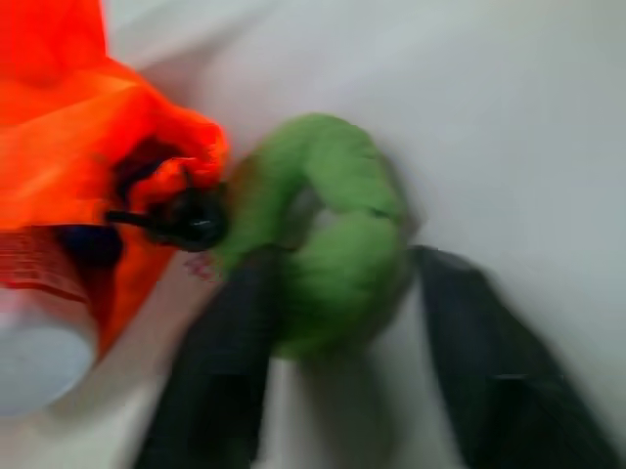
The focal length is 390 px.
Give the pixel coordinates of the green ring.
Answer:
(363, 263)

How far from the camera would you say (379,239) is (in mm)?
90

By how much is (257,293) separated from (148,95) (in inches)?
2.26

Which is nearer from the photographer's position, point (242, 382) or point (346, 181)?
point (242, 382)

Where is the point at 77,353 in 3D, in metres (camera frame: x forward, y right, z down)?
(0.101, -0.061, 0.032)

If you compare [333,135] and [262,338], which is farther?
[333,135]

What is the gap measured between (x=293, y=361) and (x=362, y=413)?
22 millimetres

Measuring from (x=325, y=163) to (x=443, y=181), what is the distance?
37mm

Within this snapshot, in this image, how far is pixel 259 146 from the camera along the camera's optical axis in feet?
0.378

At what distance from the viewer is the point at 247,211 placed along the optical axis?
0.106 metres

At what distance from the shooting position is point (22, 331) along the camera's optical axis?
8.9 cm

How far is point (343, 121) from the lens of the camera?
0.366 feet

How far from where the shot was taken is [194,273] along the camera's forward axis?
125 millimetres

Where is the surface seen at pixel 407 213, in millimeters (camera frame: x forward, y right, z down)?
(112, 28, -6)

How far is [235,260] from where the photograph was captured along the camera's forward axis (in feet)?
0.334

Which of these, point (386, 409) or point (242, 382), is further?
point (386, 409)

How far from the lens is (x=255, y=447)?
0.229 ft

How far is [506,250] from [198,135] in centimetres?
8.7
